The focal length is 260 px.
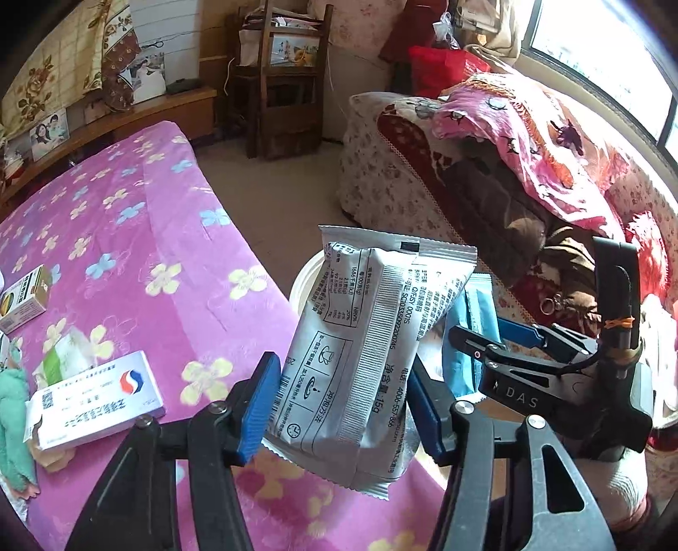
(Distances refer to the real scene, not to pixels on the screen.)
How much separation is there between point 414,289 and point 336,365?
0.159 feet

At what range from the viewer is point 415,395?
3.66 inches

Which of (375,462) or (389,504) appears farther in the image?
(389,504)

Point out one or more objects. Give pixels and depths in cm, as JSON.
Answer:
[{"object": "pink flowered bed", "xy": [140, 237], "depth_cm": 22.1}]

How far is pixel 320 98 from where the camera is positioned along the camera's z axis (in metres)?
1.107

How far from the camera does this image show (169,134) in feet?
1.273

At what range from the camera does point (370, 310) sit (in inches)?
4.53

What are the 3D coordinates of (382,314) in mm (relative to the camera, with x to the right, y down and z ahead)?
(19, 10, 113)

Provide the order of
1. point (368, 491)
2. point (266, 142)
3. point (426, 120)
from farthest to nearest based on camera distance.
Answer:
point (266, 142)
point (426, 120)
point (368, 491)

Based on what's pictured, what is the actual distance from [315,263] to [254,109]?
3.681 ft

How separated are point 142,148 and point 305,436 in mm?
578

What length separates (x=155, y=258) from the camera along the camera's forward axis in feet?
0.686

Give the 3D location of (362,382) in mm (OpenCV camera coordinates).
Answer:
(10, 38, 103)

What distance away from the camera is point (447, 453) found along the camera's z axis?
0.063 metres

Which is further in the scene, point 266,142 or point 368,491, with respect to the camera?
point 266,142

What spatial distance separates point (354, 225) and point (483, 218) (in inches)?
22.33

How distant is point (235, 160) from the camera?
1184 mm

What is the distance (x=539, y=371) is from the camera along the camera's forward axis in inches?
4.51
